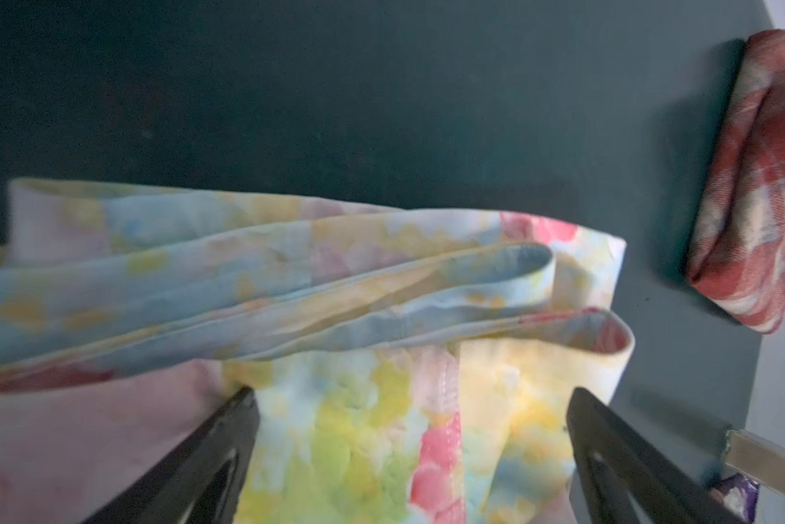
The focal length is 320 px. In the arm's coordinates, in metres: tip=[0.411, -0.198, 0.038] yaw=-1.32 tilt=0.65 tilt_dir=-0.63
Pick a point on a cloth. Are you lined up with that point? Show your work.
Cloth: pixel (769, 187)
Where the gripper would land if it went straight down: (384, 387)
Error right in the image ≈ 0.323 m
Error up in the image ≈ 0.071 m
Image right, in the arm's axes = (cos(yaw), sin(yaw)) = (cos(-1.32), sin(-1.32)) = (0.248, -0.969)
Image up, in the arm's axes = (-sin(yaw), cos(yaw)) = (0.969, 0.248)
Move = error right × image right + error up × image up = 0.323 × (0.248, -0.969) + 0.071 × (0.969, 0.248) = (0.149, -0.295) m
New position = tip + move = (0.411, -0.198) + (0.149, -0.295) = (0.560, -0.493) m
Distance to move = √(0.149² + (-0.295)²) = 0.330 m
Lined up (within 0.02 m)? 0.330 ≥ 0.02, so no
